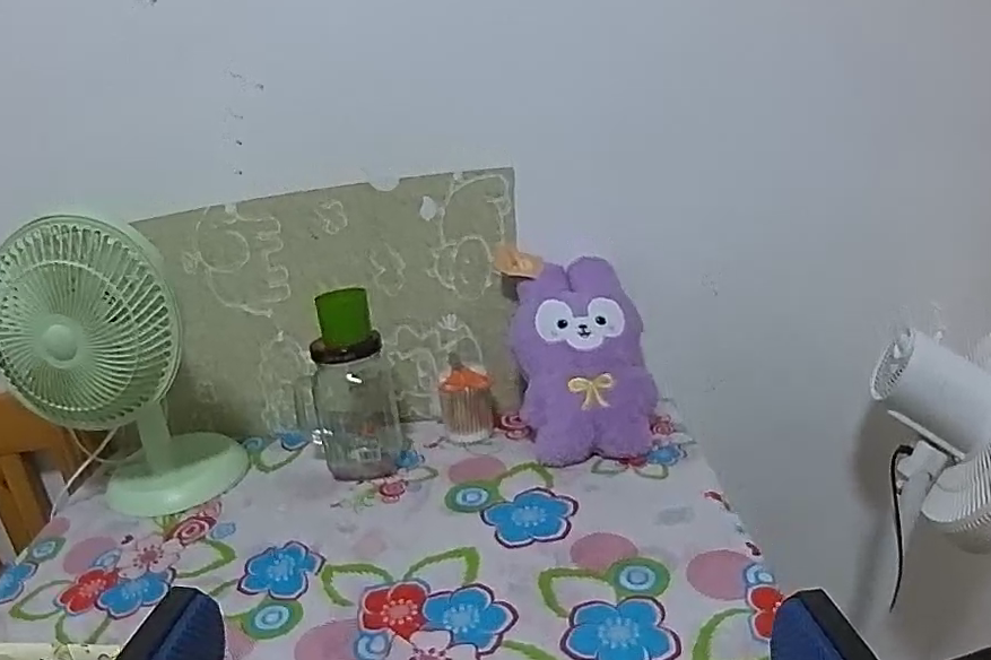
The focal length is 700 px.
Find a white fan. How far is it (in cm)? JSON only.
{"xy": [989, 431], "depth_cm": 63.9}
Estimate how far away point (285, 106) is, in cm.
69.5
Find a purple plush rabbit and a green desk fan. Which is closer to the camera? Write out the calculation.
Purple plush rabbit: at (584, 359), depth ~ 68.5 cm
Green desk fan: at (96, 350), depth ~ 55.5 cm
Compare the depths: 55.5 < 68.5
Closer to the camera: green desk fan
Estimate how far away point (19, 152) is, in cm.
68.3
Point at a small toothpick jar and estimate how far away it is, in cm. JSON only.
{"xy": [464, 409], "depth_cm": 74.6}
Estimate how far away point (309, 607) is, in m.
0.513
